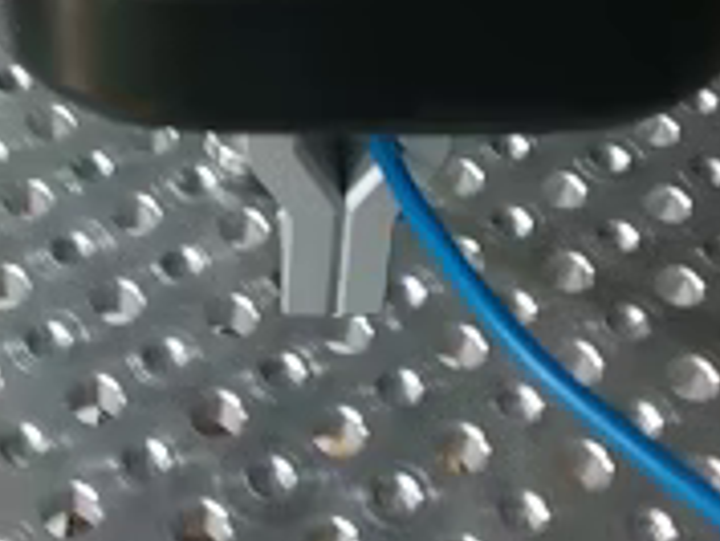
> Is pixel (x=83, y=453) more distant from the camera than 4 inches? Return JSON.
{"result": true}
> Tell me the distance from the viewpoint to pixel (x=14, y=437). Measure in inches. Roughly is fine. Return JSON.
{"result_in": 8}
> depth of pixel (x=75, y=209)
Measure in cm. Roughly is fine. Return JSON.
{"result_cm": 22}
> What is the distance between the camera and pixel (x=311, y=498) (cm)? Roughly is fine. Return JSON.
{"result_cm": 20}
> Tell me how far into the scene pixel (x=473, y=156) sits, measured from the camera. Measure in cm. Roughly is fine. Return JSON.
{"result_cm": 25}
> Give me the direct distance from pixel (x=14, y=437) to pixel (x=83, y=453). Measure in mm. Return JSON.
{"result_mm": 12}
